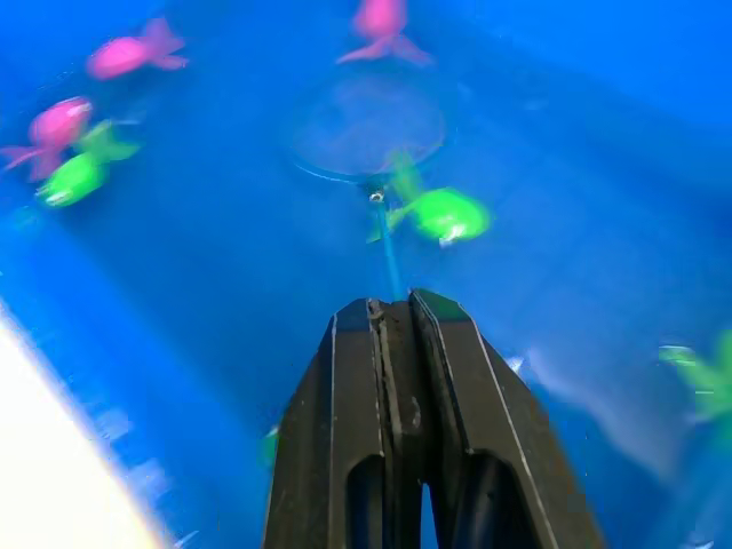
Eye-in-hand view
Query: Please tell me the depth of pixel (x=76, y=103) as seen from the camera. Answer in millimetres. Number only.
Result: 197
Query: How distant is pixel (x=156, y=68) from pixel (x=347, y=65) in millimetres? Number only.
Result: 89
Query: In terms of distance from the camera, does pixel (x=446, y=478) exceed pixel (x=304, y=105)? Reply YES or NO.
Result: NO
Query: For this image, determine the depth of pixel (x=156, y=68). Answer in millimetres. Number only.
Result: 206
